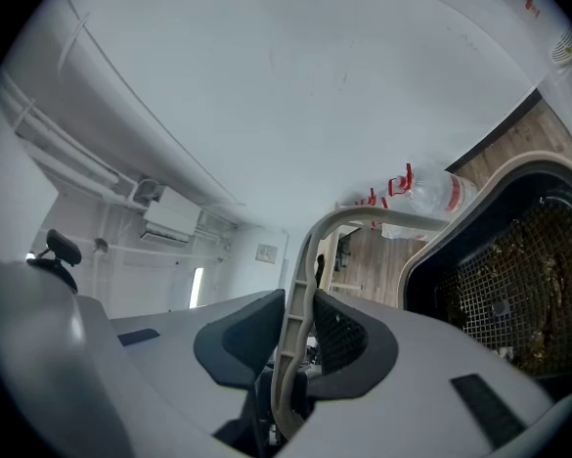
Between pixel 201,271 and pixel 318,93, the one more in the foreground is pixel 318,93.
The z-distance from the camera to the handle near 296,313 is 0.3 ft.
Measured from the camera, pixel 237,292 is 11.4 ft away.
